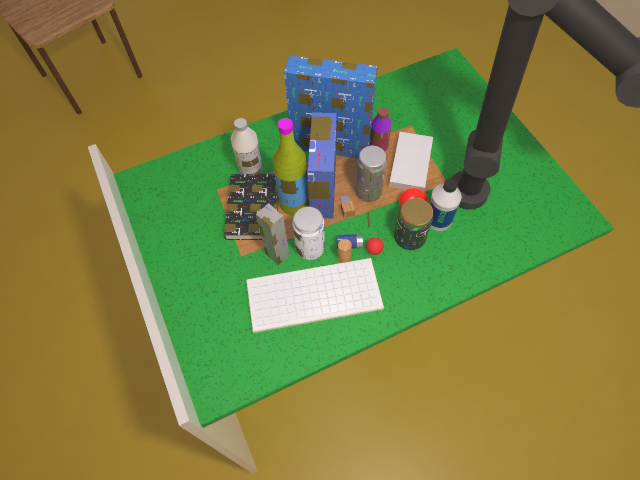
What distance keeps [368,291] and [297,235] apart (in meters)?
0.211

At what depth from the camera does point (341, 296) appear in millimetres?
1194

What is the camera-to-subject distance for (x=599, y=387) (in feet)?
6.582

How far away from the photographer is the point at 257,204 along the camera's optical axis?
1308 mm

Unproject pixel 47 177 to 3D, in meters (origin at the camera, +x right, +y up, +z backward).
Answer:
(-1.333, 0.306, -2.539)

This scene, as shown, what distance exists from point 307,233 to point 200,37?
2283mm

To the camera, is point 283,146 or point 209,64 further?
point 209,64

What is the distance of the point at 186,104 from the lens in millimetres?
2752

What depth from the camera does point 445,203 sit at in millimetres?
1193

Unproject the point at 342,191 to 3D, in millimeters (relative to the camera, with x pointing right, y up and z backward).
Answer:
(59, 126, -1352)

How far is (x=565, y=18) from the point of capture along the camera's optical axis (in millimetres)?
823

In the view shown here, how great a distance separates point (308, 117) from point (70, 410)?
1516mm

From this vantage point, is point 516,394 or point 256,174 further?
point 516,394

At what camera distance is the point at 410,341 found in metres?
2.108

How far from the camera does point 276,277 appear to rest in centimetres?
122.0

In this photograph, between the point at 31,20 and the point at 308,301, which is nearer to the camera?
the point at 308,301

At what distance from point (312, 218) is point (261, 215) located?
0.389ft
